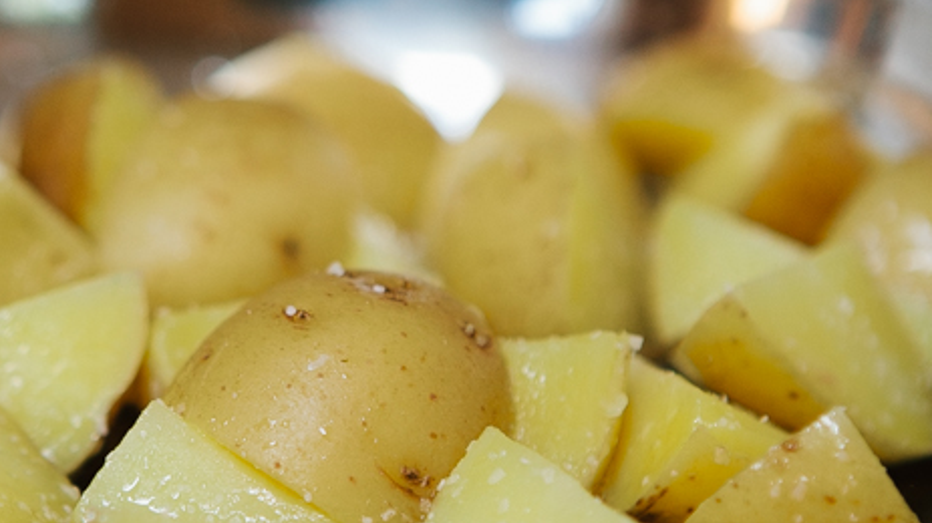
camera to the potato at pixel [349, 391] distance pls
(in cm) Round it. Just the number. 31
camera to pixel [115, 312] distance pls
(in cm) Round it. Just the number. 34
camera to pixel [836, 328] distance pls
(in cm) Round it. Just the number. 34
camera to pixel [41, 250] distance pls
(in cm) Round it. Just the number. 37
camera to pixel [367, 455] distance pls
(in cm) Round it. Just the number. 31
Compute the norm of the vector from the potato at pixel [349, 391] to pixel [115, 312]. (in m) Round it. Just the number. 0.05
